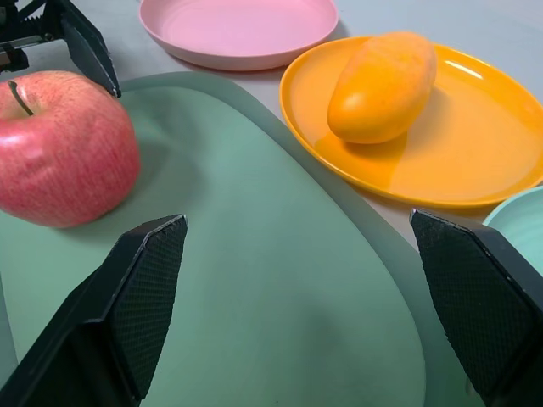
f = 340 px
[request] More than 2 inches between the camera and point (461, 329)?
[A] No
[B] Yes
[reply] B
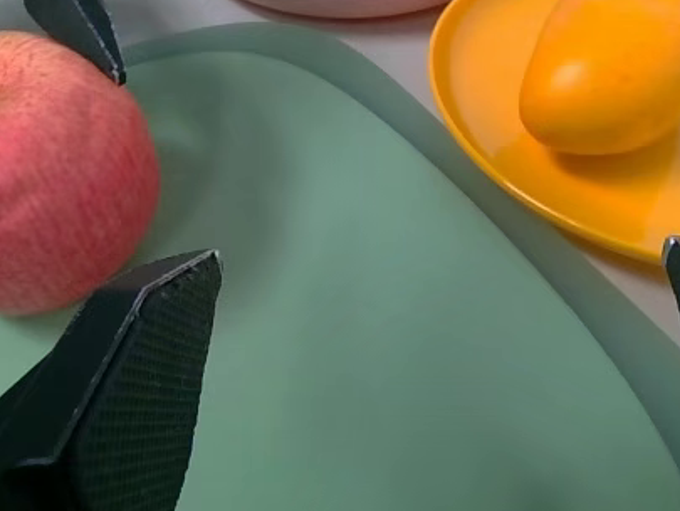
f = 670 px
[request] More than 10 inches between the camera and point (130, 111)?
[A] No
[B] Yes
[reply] A
